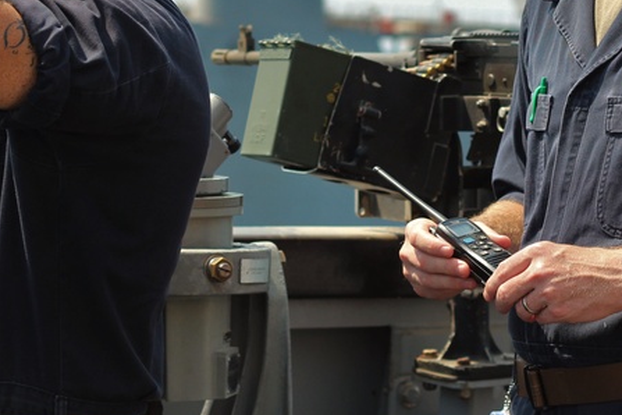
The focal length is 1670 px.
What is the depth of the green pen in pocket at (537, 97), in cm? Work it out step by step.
Opposite edges: (545, 77), (527, 121)
Actual size ≈ 7.1 cm
Size in the image = √((545 - 527)² + (121 - 77)²) = 48 px
Distance = focal length × actual size / size in the image = 1670 × 7.1 / 48 = 247.0 cm
